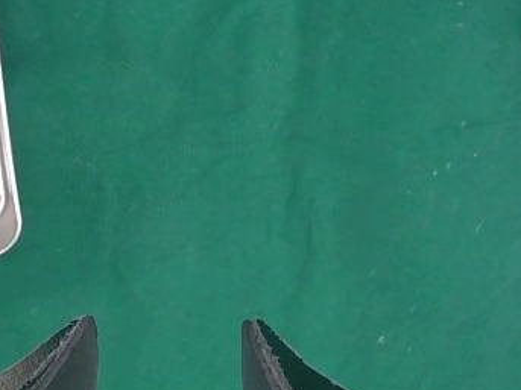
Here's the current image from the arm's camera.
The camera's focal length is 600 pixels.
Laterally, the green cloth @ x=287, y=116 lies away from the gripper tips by 50 millimetres to the right.
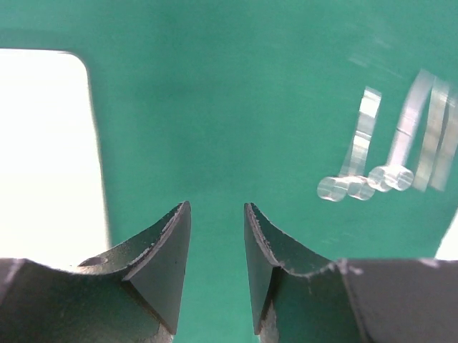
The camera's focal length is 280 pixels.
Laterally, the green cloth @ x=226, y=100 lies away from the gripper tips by 2 millimetres to the right.
